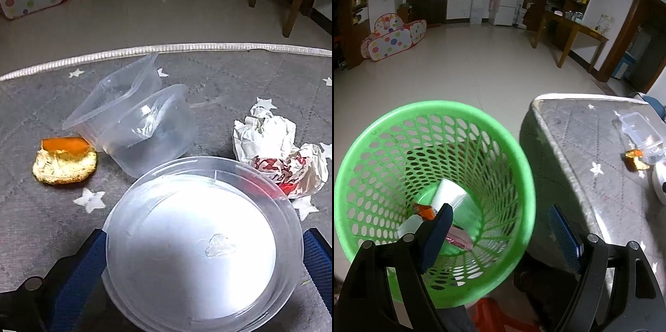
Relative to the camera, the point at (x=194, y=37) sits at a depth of 1.67 m.
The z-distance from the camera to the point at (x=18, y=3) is 1.91 m.
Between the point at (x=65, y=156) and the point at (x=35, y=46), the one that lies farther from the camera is the point at (x=35, y=46).
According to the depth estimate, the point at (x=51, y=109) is 0.22 m from the camera.
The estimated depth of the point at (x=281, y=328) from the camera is 0.11 m.
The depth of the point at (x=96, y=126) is 0.14 m.
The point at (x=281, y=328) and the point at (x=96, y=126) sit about 0.16 m from each other.
